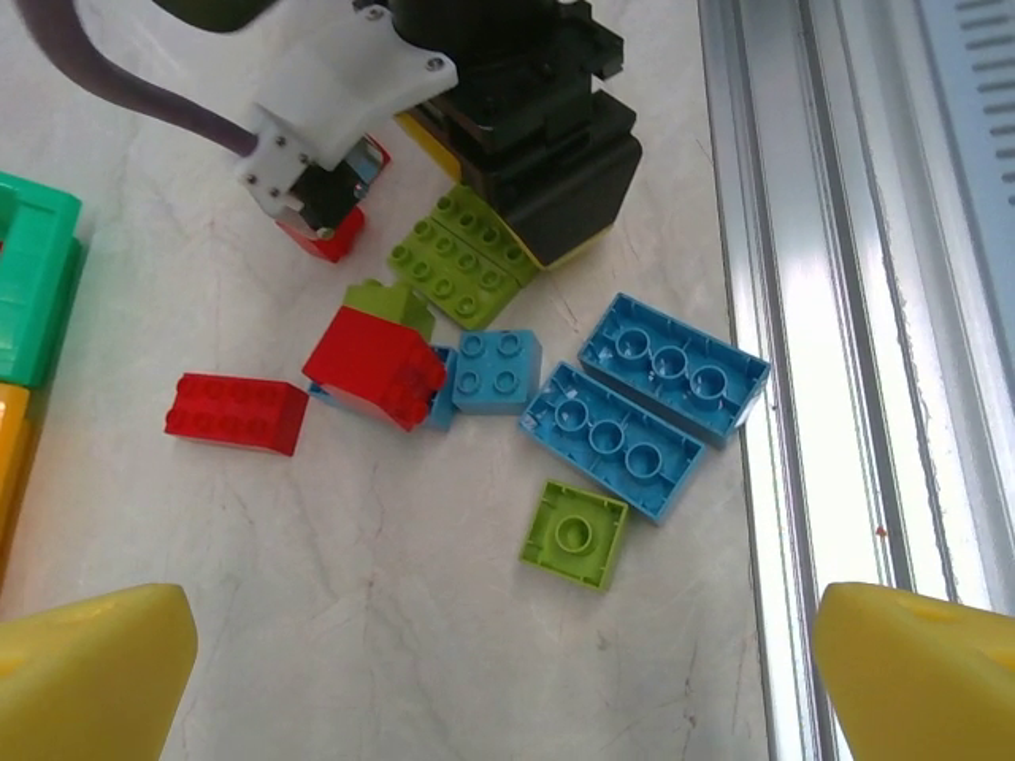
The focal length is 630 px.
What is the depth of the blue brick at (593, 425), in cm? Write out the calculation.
Actual size ≈ 6.3 cm
Edge pixels: (542, 391), (683, 485)
Apparent size = √((683 - 542)² + (485 - 391)²) = 169 px
Depth = focal length × actual size / apparent size = 630 × 6.3 / 169 = 23.5 cm
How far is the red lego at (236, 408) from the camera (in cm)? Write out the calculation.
Actual size ≈ 3.1 cm
Edge pixels: (230, 444), (242, 378)
Apparent size = √((242 - 230)² + (444 - 378)²) = 67 px
Depth = focal length × actual size / apparent size = 630 × 3.1 / 67 = 29.1 cm
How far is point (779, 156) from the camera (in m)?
0.271
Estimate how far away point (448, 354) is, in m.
0.265
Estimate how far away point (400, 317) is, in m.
0.263
